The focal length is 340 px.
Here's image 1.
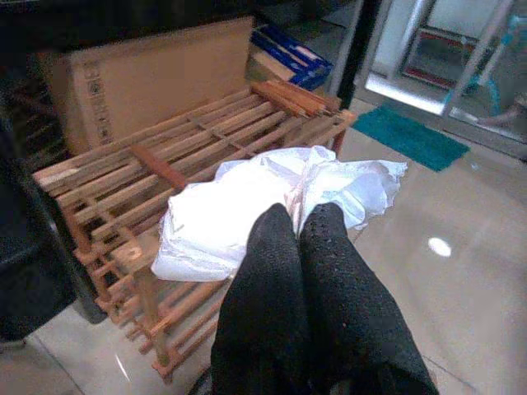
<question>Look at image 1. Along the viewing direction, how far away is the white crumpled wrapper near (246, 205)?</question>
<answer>Around 4.4 inches</answer>
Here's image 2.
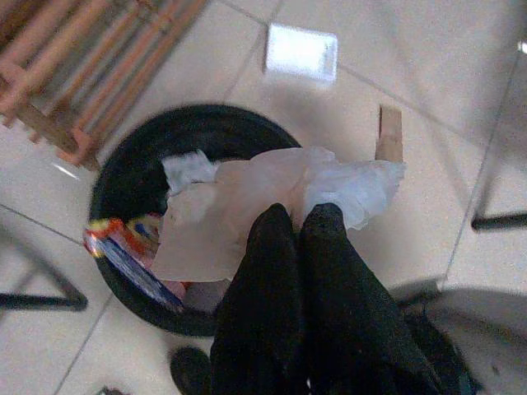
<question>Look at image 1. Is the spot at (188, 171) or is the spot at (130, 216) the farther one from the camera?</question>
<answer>The spot at (188, 171)</answer>
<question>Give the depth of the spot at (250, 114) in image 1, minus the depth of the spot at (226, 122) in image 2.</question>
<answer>11.8 inches</answer>
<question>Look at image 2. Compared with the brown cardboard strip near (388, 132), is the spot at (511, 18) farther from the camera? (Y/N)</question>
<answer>Y</answer>
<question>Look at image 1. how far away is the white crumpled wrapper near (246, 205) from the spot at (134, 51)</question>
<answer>Around 23.1 inches</answer>
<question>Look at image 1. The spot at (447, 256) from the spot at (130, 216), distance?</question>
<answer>Around 38.9 inches</answer>
